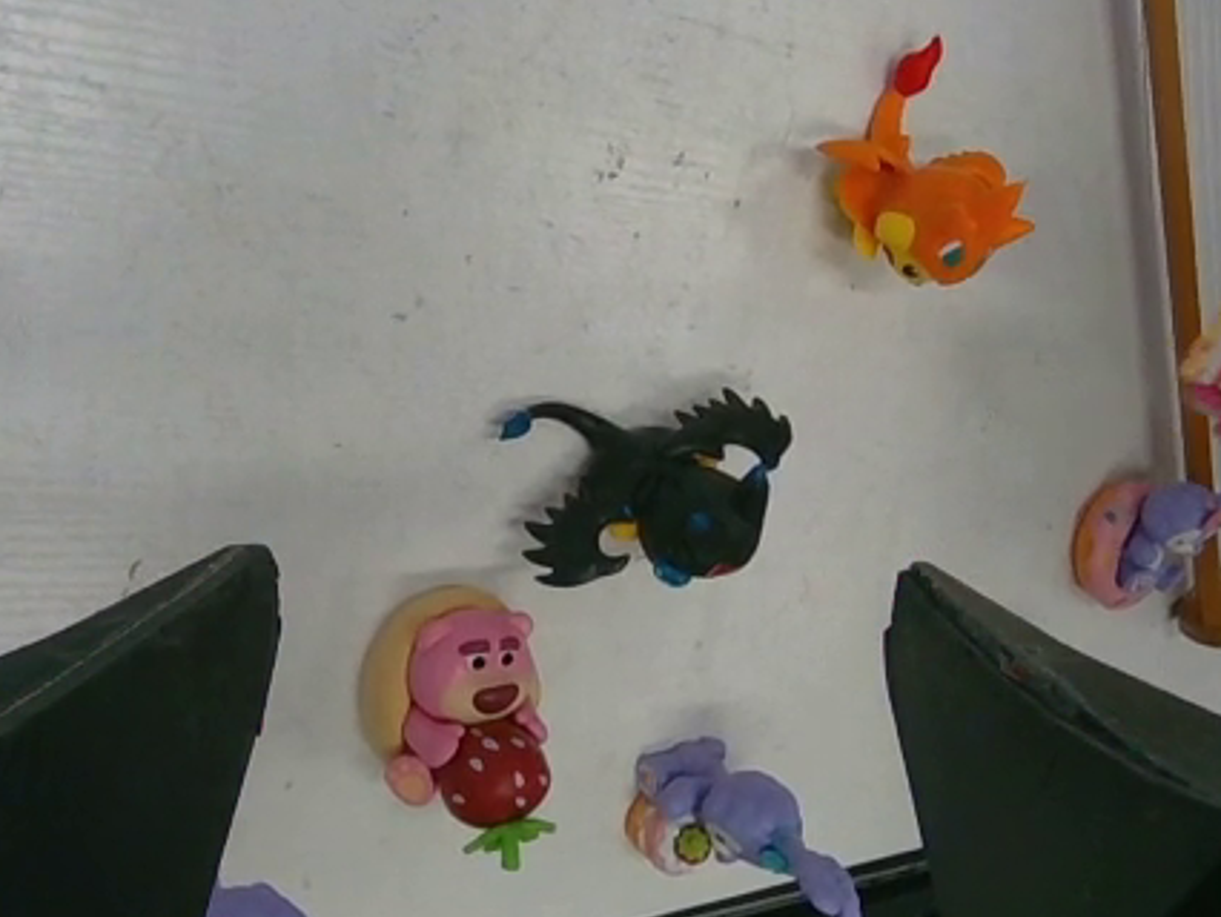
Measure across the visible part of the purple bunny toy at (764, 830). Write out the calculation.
Actual size ≈ 8.6 cm
Endpoints: (650, 752), (858, 895)
Size in pixels = √((858 − 650)² + (895 − 752)²) = 252 px
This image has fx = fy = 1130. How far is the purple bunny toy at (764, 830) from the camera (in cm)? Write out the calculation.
Depth = focal length × actual size ÷ size in pixels = 1130 × 8.6 ÷ 252 = 38.6 cm
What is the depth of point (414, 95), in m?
0.308
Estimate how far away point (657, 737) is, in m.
0.403
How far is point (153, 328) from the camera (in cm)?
28.3
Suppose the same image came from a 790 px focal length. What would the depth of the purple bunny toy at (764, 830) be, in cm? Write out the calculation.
Depth = focal length × actual size ÷ size in pixels = 790 × 8.6 ÷ 252 = 27.0 cm
